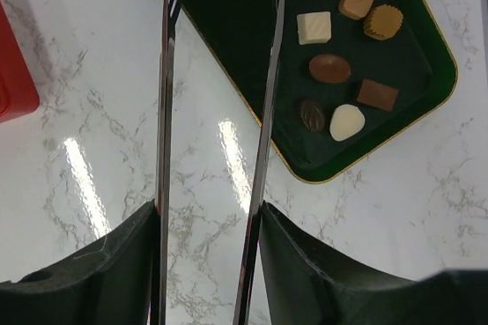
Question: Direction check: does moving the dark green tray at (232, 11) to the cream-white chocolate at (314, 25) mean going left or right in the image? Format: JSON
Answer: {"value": "right"}

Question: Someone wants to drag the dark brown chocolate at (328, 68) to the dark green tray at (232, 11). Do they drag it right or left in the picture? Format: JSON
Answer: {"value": "left"}

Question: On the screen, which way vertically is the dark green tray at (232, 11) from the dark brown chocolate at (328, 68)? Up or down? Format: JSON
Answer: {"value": "up"}

